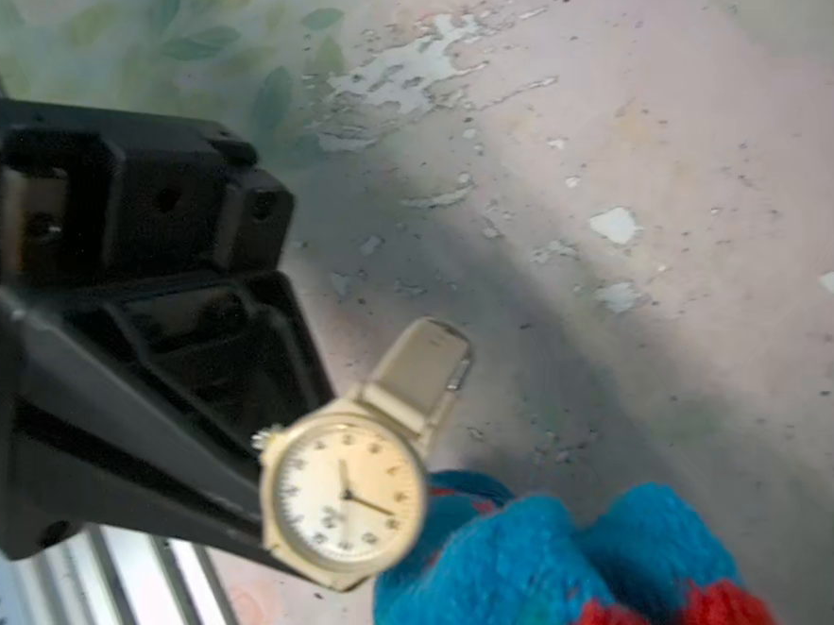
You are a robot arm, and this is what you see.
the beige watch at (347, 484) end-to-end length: 4.8 centimeters.
